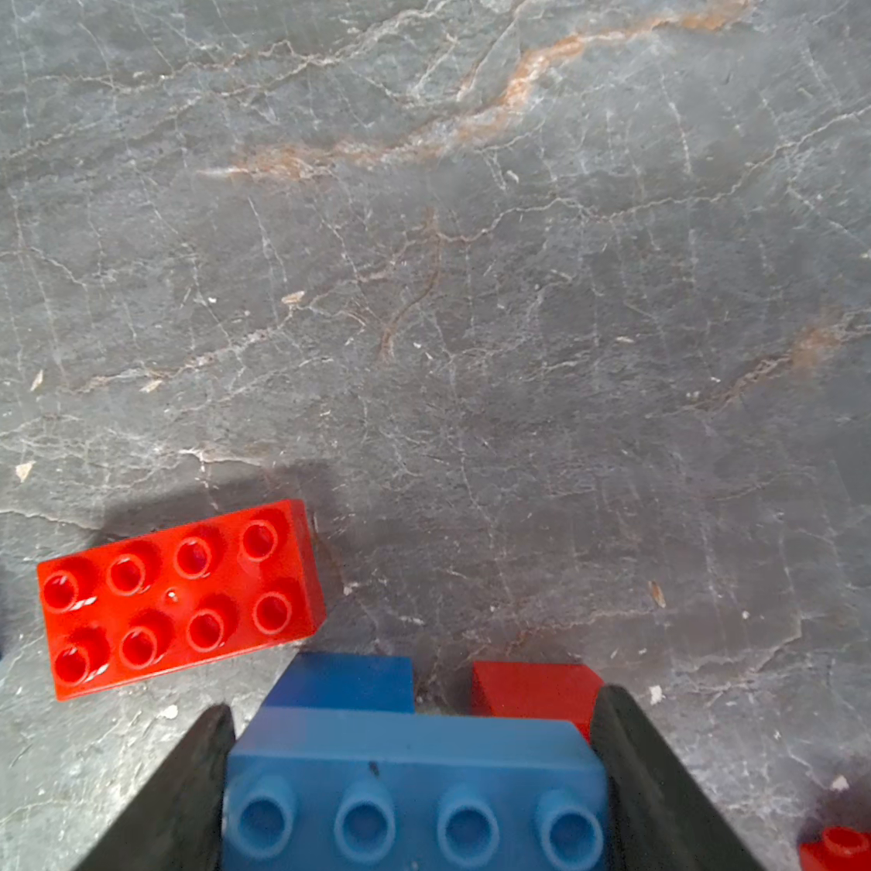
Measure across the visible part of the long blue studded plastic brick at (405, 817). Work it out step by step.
Actual size ≈ 5.7 cm
Endpoints: (226, 817), (606, 817)
Apparent size = 606 − 226 = 380 px
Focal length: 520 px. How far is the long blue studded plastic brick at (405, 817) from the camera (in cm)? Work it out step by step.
Distance from the camera = focal length × actual size ÷ apparent size = 520 × 5.7 ÷ 380 = 7.8 cm
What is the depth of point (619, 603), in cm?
14.3
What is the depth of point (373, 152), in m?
0.154
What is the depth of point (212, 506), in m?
0.145
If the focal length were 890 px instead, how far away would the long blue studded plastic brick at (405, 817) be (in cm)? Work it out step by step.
Distance from the camera = focal length × actual size ÷ apparent size = 890 × 5.7 ÷ 380 = 13.3 cm
